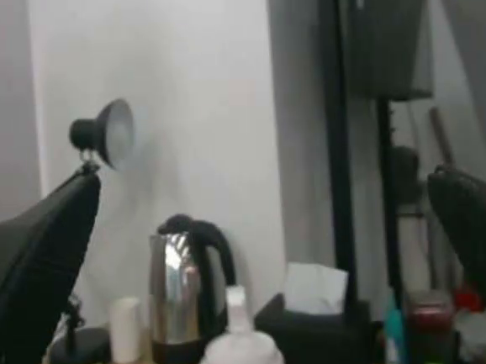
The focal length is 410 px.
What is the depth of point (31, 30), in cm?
132.1
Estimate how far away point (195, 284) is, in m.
0.88
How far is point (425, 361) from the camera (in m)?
1.13
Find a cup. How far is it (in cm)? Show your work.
Position in the image: (124, 314)
Endpoints: (109, 330), (140, 330)
Size in pixels = 140 - 109 = 31 px
Real size ≈ 6.8 cm
Distance from the camera = focal length · real size / size in pixels = 410 · 6.8 / 31 = 89.9 cm
